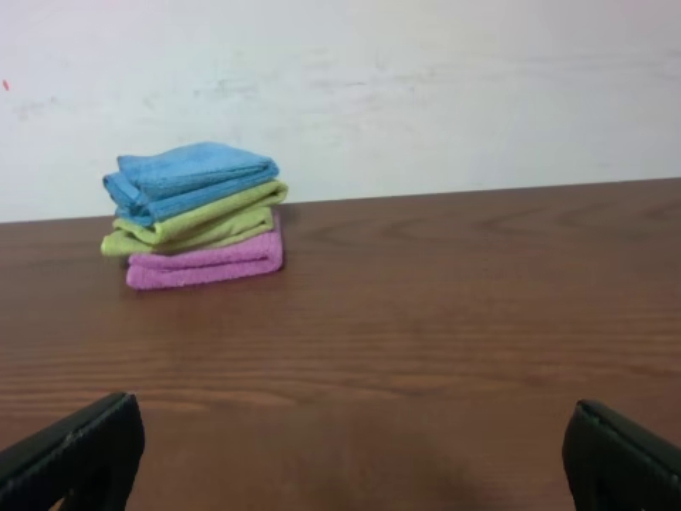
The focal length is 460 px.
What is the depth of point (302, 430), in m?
0.30
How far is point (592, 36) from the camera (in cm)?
57.4
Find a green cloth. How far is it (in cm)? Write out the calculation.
Pixel: (234, 219)
Edges: (101, 249), (269, 208)
Size in pixels = √((269 - 101)² + (249 - 208)²) = 173 px
Real size ≈ 17.9 cm
Distance = focal length × real size / size in pixels = 460 × 17.9 / 173 = 47.6 cm
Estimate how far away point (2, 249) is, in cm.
57.8
